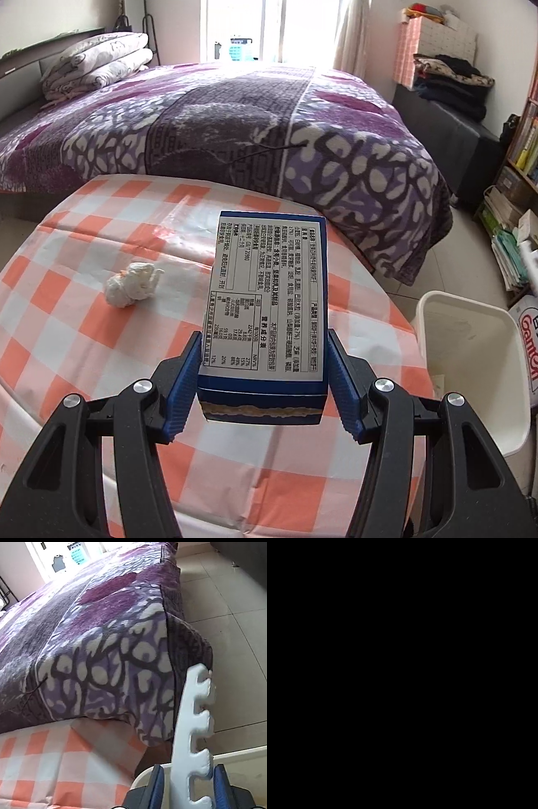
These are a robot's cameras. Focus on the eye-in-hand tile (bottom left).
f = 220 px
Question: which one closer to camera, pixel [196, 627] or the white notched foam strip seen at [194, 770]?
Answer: The white notched foam strip seen at [194, 770].

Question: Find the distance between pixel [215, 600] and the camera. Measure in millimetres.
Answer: 1073 mm.

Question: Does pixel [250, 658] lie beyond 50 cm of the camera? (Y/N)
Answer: Y.

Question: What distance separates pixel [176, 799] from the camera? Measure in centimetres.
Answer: 9.7 cm.

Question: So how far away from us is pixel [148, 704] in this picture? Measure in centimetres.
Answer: 36.8 cm.

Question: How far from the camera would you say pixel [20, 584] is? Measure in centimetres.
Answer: 227.9 cm.

